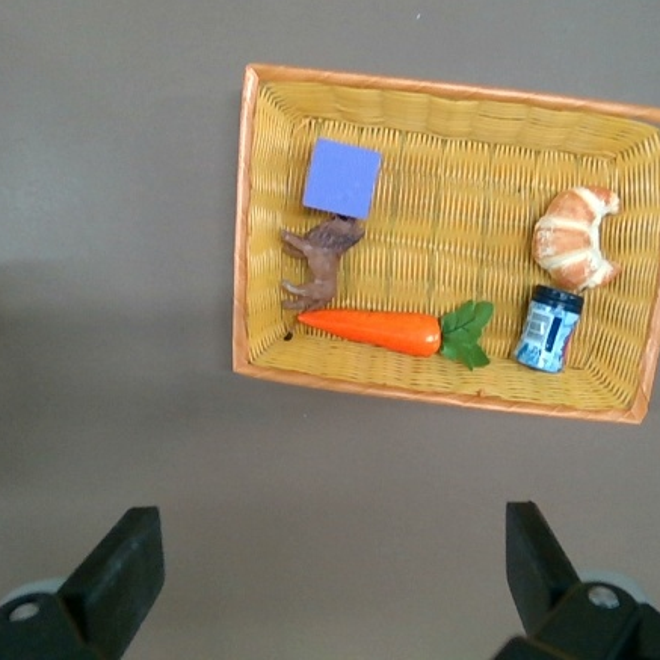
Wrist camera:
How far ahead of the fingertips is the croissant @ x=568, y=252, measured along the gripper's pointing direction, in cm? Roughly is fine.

38 centimetres

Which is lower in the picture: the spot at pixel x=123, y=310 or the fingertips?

the fingertips

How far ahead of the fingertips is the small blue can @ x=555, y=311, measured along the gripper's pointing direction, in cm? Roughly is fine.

39 centimetres

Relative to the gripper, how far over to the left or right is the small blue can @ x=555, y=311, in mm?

right by 184 millimetres

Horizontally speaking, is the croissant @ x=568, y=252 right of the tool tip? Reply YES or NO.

YES

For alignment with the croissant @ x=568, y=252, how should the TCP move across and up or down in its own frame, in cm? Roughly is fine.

right by 19 centimetres and up by 6 centimetres

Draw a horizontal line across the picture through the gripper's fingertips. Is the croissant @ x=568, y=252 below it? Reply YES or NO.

NO

